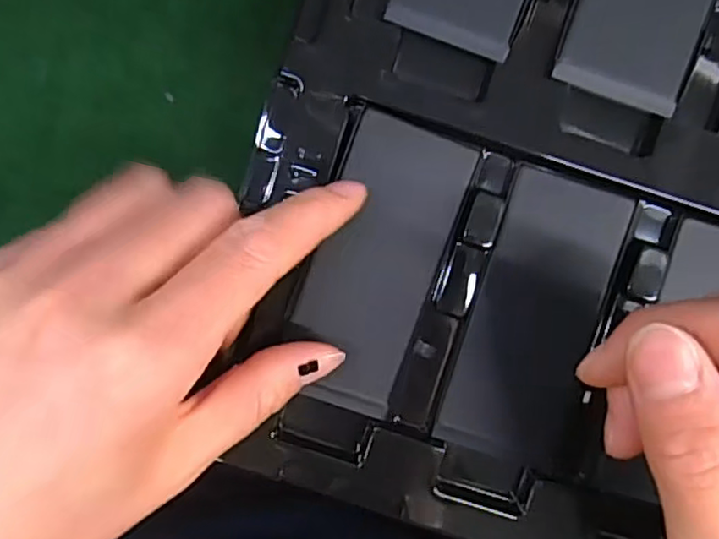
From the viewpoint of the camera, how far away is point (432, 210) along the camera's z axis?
220 mm

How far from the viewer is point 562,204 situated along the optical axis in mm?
219

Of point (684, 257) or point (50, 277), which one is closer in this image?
point (50, 277)

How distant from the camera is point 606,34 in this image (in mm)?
214

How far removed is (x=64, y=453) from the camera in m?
0.153

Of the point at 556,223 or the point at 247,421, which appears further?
the point at 556,223

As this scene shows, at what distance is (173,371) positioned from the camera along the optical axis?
6.17 inches

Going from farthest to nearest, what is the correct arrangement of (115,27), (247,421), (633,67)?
(115,27), (633,67), (247,421)

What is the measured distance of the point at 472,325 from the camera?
222 millimetres

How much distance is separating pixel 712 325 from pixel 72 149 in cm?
24.6

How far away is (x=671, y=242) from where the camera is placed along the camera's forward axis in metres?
0.220

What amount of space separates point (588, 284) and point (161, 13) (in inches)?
7.98

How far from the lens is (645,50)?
21.3 centimetres

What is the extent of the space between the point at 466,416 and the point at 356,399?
0.039 meters

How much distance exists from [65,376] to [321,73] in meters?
0.122

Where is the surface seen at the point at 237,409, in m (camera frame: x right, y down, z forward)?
(-0.036, 0.041, 0.188)

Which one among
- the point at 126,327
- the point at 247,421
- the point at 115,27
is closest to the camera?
the point at 126,327

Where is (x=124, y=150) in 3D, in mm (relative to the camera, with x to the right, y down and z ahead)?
(-101, -51, 273)

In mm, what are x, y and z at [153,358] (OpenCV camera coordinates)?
(-49, 21, 153)

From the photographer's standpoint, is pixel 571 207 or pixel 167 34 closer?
pixel 571 207

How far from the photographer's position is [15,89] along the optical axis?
10.47 inches

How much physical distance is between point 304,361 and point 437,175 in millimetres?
78
